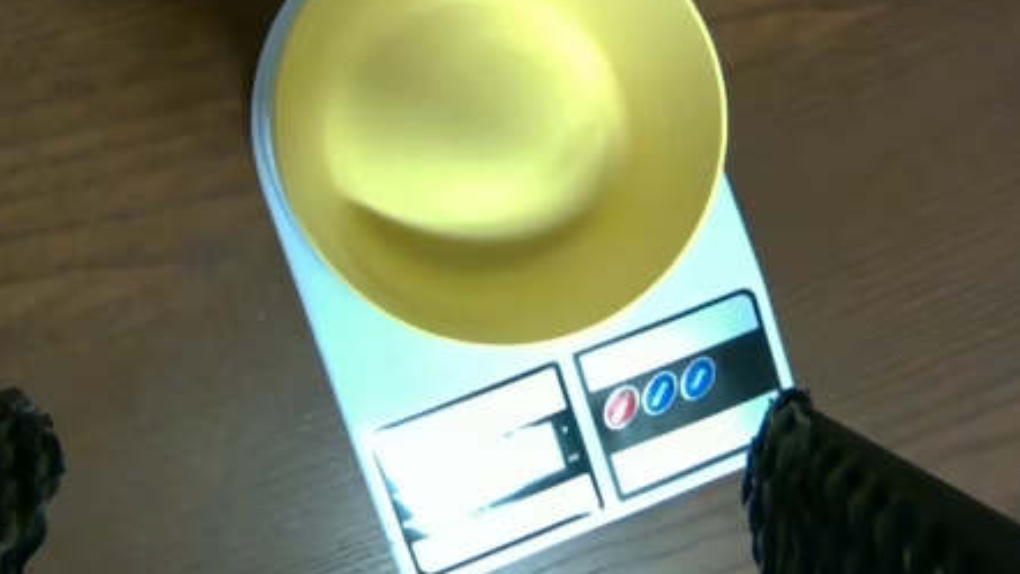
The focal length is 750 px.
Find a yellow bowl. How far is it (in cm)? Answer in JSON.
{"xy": [499, 121], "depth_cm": 23.5}
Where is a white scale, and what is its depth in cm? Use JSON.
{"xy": [525, 443], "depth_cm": 25.2}
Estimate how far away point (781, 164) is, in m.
0.287
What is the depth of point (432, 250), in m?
0.229
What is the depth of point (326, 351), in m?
0.245
